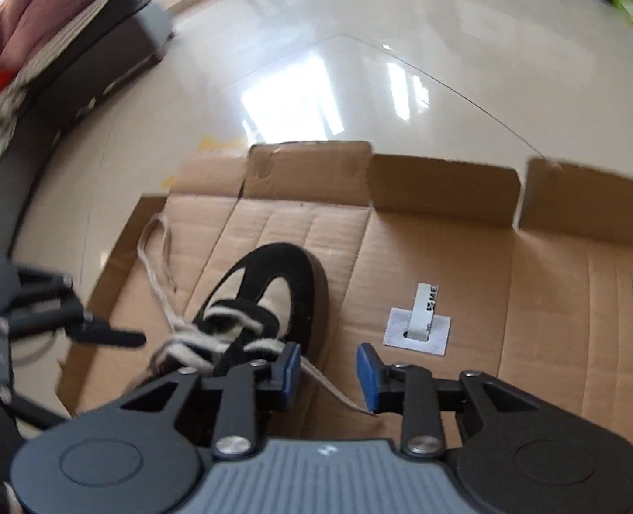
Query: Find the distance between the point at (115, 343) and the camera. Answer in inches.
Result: The camera is 7.0 in from the point at (115, 343).
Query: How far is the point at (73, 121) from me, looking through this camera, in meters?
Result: It's roughly 0.978 m from the lens.
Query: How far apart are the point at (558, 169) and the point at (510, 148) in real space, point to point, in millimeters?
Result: Straight line: 100 mm.
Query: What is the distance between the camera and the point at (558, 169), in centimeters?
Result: About 19.9 cm.
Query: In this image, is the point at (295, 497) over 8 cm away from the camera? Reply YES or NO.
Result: NO
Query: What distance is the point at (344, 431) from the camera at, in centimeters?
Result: 20.5 cm.
